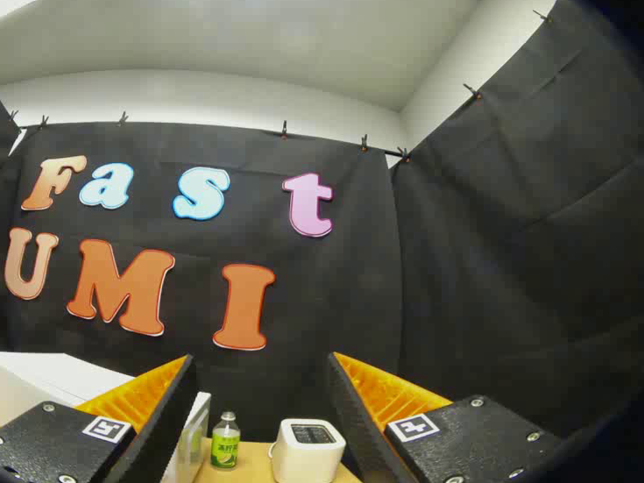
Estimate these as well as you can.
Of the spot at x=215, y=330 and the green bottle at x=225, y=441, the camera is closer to the green bottle at x=225, y=441.
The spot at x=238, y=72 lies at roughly 5.8 feet from the camera.
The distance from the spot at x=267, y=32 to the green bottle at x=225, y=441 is 7.8 feet.
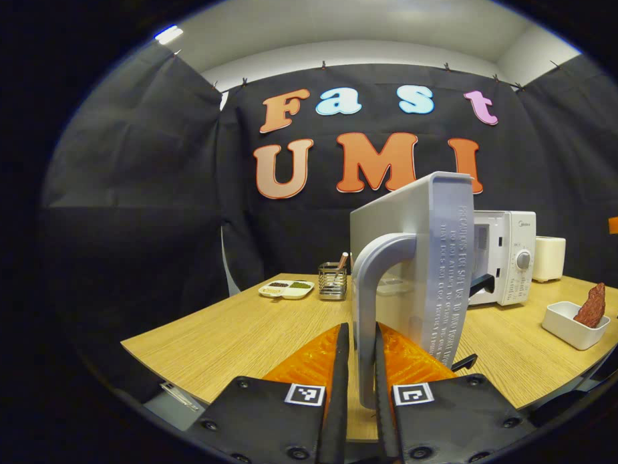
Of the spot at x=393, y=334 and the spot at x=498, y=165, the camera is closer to the spot at x=393, y=334.
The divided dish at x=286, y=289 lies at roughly 2.2 feet from the camera.
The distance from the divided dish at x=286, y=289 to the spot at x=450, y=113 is 3.8 feet.
